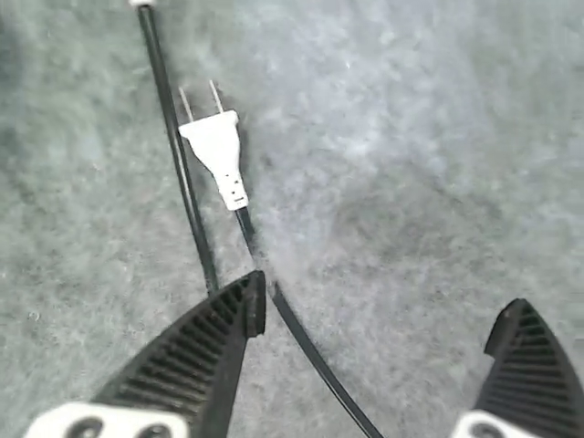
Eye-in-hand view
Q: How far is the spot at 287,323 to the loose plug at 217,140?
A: 3.4 in
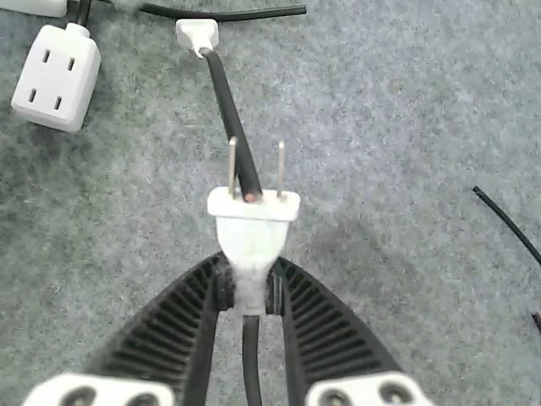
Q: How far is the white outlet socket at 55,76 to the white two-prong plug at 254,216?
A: 5.8 in
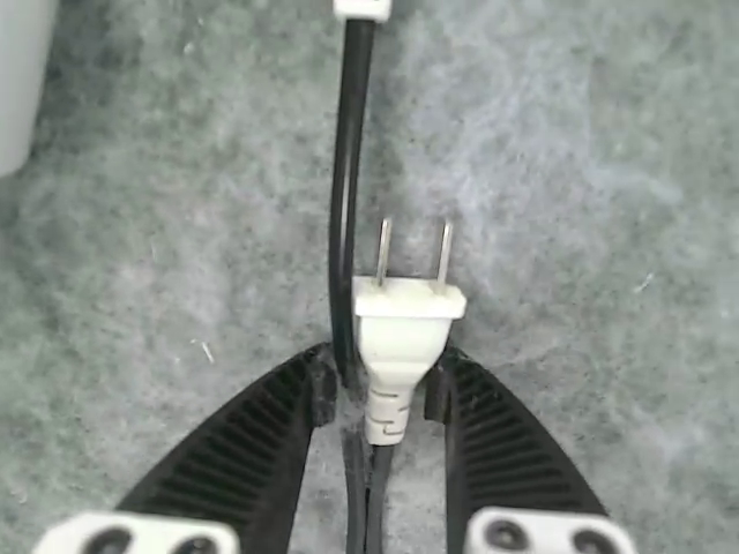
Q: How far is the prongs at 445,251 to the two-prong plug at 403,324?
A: 0.7 in
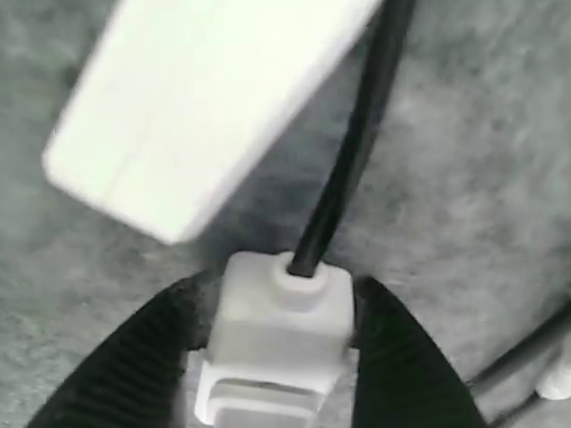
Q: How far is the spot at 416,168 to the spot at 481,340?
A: 2.3 in
